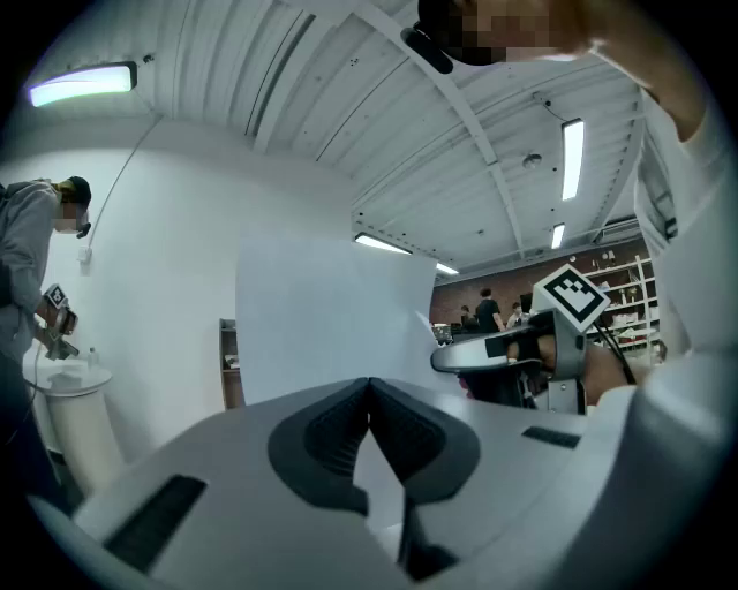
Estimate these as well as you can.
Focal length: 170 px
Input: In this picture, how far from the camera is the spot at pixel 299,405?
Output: It's 0.07 meters away.
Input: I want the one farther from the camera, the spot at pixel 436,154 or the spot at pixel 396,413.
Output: Looks like the spot at pixel 436,154.
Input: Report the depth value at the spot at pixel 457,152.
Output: It's 1.43 meters away.
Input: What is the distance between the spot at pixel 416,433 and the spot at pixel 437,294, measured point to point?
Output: I'd say 5.85 meters.
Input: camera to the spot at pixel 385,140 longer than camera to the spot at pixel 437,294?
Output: No.
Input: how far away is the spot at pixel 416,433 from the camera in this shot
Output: Close to 0.06 meters.
